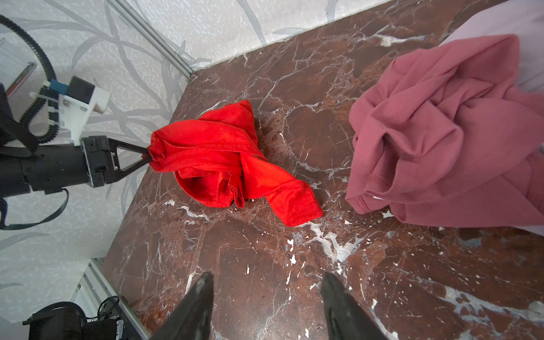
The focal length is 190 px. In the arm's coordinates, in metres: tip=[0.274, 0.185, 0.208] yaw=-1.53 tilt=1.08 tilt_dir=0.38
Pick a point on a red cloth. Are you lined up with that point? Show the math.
Red cloth: pixel (448, 128)
Where the gripper would land if lowered vertically: (346, 283)
Offset right in the image ≈ 0.128 m
Offset up in the image ≈ 0.109 m
Image right, in the arm's axes = (cos(yaw), sin(yaw)) = (cos(-1.53), sin(-1.53)) = (0.041, -0.999)
Image up, in the arm's axes = (-sin(yaw), cos(yaw)) = (0.999, 0.041)
Move = offset right × image right + offset up × image up = 0.128 × (0.041, -0.999) + 0.109 × (0.999, 0.041) = (0.114, -0.123) m
Goal = tip + move = (0.274, 0.185) + (0.114, -0.123) = (0.388, 0.062) m
Length of the move = √(0.114² + (-0.123)²) = 0.168 m
Lined up (within 0.02 m)? 0.168 ≥ 0.02, so no
